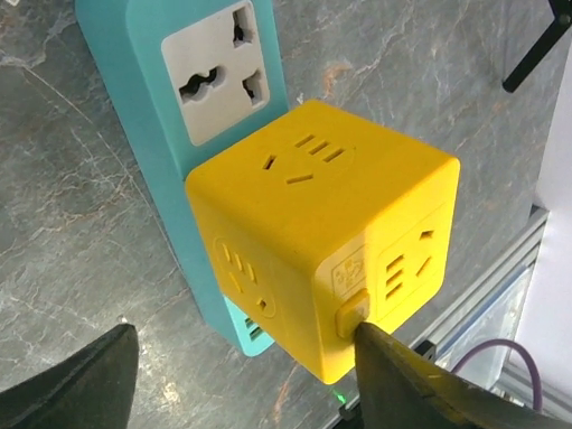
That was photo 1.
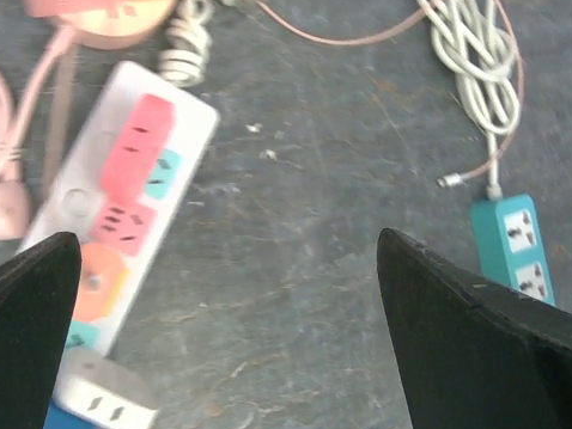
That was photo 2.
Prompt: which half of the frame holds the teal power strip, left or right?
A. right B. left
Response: A. right

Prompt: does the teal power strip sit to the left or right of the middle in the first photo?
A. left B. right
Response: A. left

